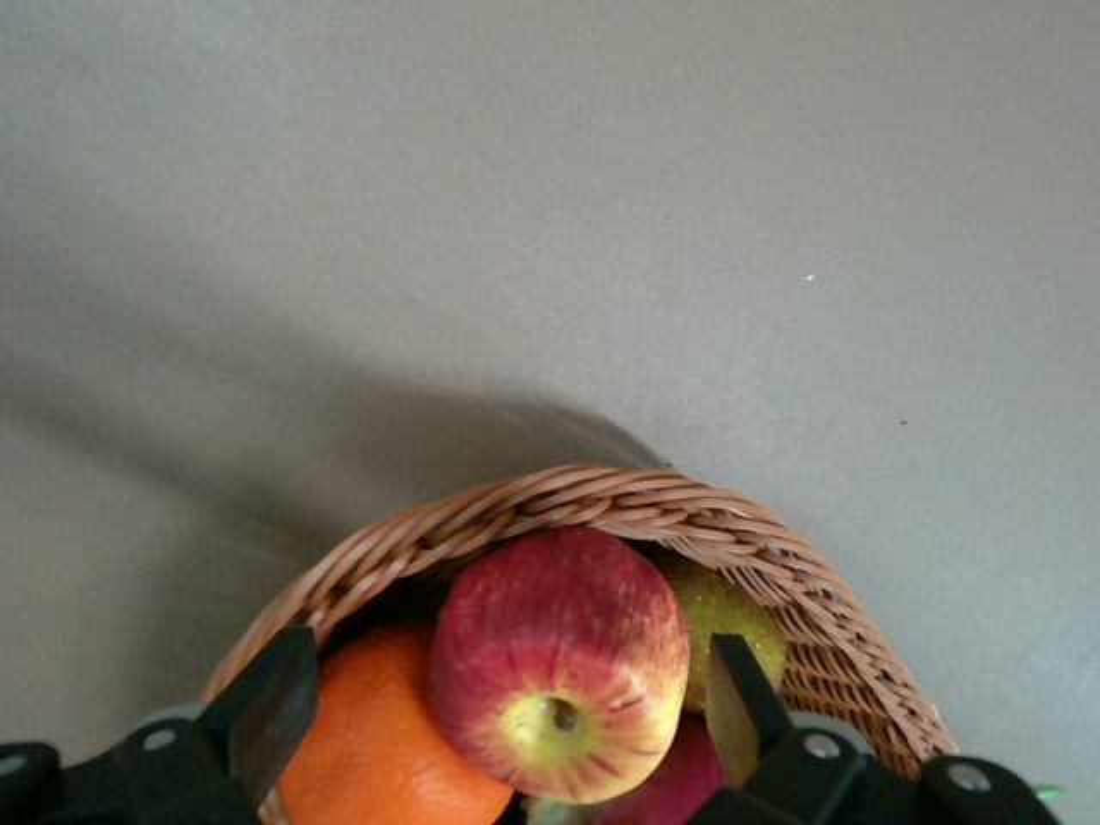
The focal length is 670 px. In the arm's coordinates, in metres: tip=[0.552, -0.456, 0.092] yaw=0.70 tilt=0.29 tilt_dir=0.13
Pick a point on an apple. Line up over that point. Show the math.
Apple: at (559, 648)
Where the gripper would land: (513, 671)
Offset right in the image ~ 0.011 m
Offset up in the image ~ 0.008 m
Image right, in the arm's axes = (cos(yaw), sin(yaw)) = (cos(0.70), sin(0.70)) = (0.765, 0.644)
Image up, in the arm's axes = (-sin(yaw), cos(yaw)) = (-0.644, 0.765)
Move = offset right * image right + offset up * image up = 0.011 * (0.765, 0.644) + 0.008 * (-0.644, 0.765) = (0.003, 0.013) m
Goal = tip + move = (0.552, -0.456) + (0.003, 0.013) = (0.555, -0.443) m
Length of the move = sqrt(0.003**2 + 0.013**2) = 0.013 m
Lined up before the move (within 0.02 m)? 0.013 < 0.02, so yes
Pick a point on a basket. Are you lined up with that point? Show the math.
Basket: at (391, 568)
Where the gripper would land: (513, 671)
Offset right in the image ~ -0.028 m
Offset up in the image ~ 0.017 m
Image right, in the arm's axes = (cos(yaw), sin(yaw)) = (cos(0.70), sin(0.70)) = (0.765, 0.644)
Image up, in the arm's axes = (-sin(yaw), cos(yaw)) = (-0.644, 0.765)
Move = offset right * image right + offset up * image up = -0.028 * (0.765, 0.644) + 0.017 * (-0.644, 0.765) = (-0.032, -0.005) m
Goal = tip + move = (0.552, -0.456) + (-0.032, -0.005) = (0.520, -0.461) m
Length of the move = sqrt((-0.032)**2 + (-0.005)**2) = 0.032 m
Lined up (within 0.02 m)? 0.032 >= 0.02, so no
